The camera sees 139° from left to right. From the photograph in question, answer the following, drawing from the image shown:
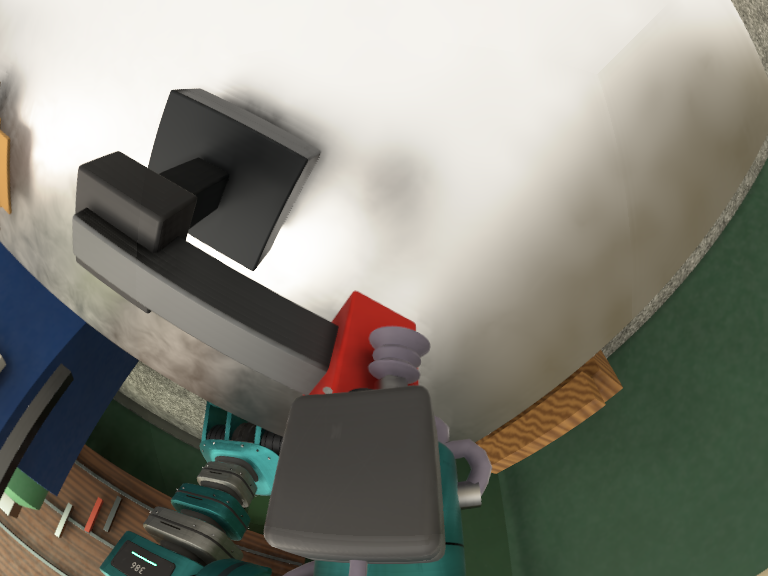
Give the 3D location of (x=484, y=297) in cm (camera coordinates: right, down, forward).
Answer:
(10.1, 1.0, 30.6)

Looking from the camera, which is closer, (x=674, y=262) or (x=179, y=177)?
(x=179, y=177)

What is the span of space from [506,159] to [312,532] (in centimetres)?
26.5

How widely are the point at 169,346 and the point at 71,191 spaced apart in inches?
10.22

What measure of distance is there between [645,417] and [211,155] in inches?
73.02

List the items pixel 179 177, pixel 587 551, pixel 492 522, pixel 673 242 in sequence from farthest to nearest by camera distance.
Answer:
pixel 492 522 → pixel 587 551 → pixel 673 242 → pixel 179 177

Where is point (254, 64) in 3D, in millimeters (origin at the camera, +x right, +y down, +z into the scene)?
(-104, -180, 195)

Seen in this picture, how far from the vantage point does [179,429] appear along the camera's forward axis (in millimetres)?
2220

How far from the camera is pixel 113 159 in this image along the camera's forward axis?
0.104 m

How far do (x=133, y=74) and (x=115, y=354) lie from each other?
121.0cm

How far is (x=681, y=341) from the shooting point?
3.589 ft

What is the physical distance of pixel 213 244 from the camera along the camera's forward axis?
0.718 ft

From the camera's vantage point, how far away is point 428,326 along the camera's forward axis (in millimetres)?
329

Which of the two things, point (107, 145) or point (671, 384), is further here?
point (671, 384)

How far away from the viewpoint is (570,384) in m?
1.050

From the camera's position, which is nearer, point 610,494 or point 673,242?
point 673,242

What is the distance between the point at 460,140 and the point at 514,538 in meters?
2.064

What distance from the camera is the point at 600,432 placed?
4.280 feet

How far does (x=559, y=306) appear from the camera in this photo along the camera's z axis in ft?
1.009

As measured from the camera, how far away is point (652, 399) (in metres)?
1.117

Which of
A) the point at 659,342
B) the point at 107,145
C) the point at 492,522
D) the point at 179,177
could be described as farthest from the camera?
the point at 492,522

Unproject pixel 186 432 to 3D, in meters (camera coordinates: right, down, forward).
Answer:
(-1.772, 1.296, 2.244)

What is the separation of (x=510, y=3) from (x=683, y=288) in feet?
6.158
